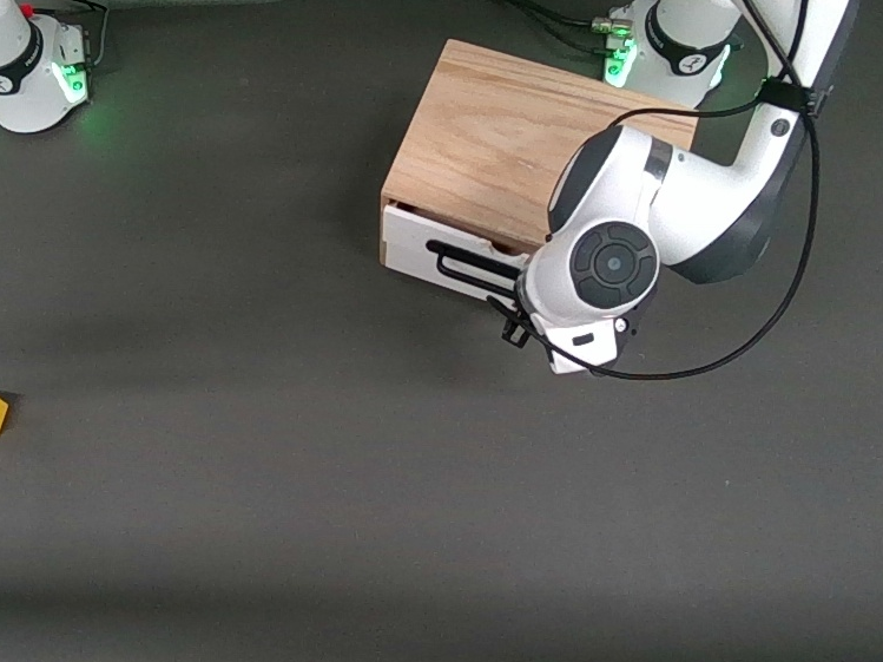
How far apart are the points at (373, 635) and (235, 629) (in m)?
0.177
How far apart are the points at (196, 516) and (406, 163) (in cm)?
54.1
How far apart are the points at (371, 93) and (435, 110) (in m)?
0.289
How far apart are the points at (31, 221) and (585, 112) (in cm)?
83.4
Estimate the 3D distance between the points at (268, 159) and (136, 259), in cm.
26.0
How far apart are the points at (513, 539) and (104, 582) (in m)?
0.541
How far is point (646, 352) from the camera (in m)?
1.088
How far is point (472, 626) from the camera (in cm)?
97.7
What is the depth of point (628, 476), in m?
1.029
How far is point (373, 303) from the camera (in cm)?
113.7
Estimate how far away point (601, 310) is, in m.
0.622
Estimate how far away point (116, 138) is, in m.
1.256
